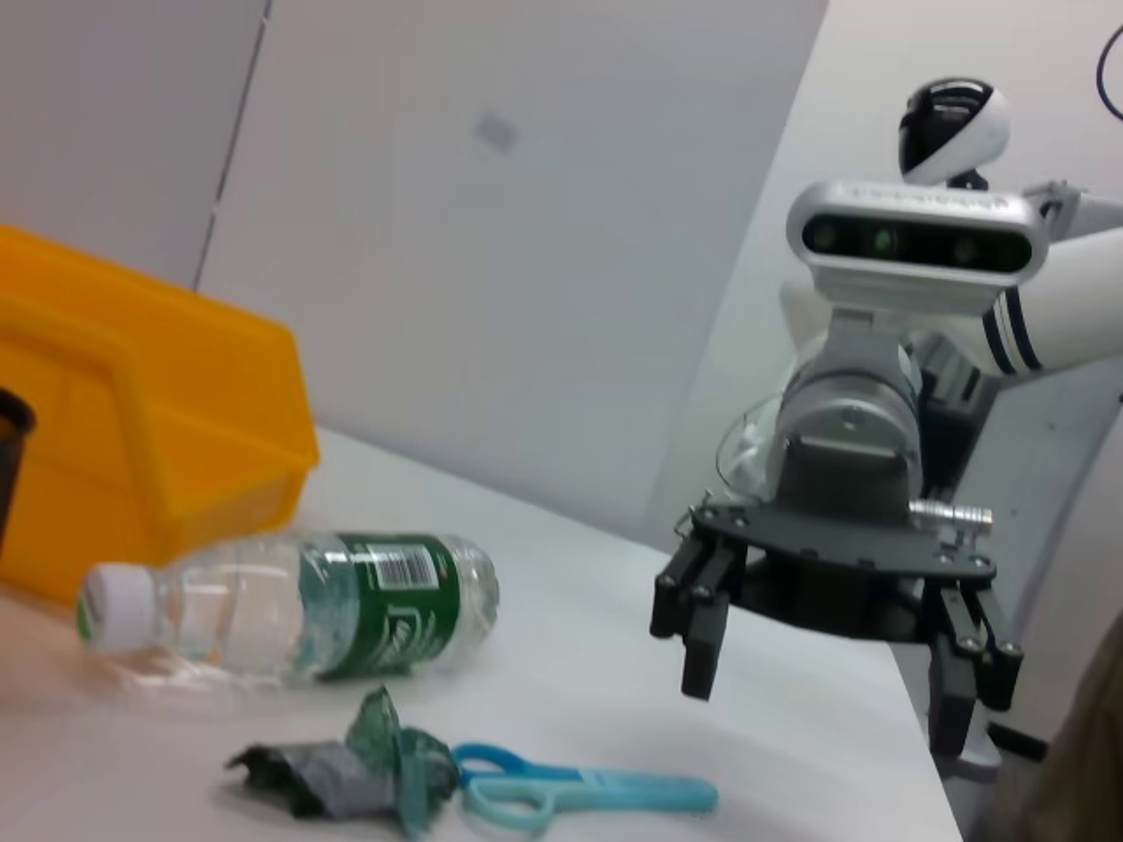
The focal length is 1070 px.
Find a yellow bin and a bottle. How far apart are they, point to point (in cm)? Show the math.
Yellow bin: pixel (143, 423), depth ≈ 41.1 cm
Bottle: pixel (299, 611), depth ≈ 41.6 cm
Difference across the image ≈ 9.3 cm
Depth difference = 41.6 − 41.1 = 0.5 cm
Distance = √(difference across the image² + depth difference²) = √(9.3² + 0.5²) = 9.3 cm
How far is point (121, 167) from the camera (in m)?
0.710
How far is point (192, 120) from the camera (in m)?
0.768
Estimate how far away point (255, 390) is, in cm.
54.4
